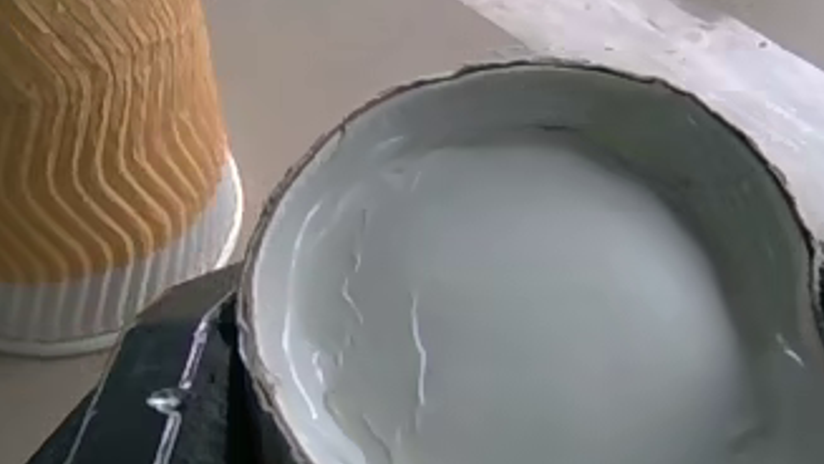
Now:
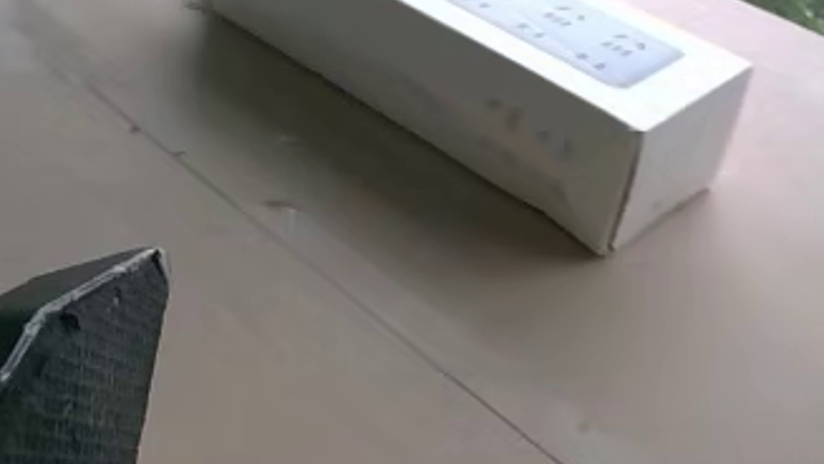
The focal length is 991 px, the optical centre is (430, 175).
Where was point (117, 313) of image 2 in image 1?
on the gripper
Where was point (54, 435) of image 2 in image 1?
on the gripper
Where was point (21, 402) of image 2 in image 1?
on the gripper
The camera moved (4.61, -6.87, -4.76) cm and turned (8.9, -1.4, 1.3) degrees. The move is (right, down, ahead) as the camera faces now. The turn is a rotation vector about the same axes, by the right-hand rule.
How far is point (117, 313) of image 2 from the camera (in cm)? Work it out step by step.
Same point in image 1: it moves with the camera, so can't triangulate
Depth by eye ≈ 8.9 cm
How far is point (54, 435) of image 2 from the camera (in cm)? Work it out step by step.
Same point in image 1: it moves with the camera, so can't triangulate
Depth by eye ≈ 7.4 cm
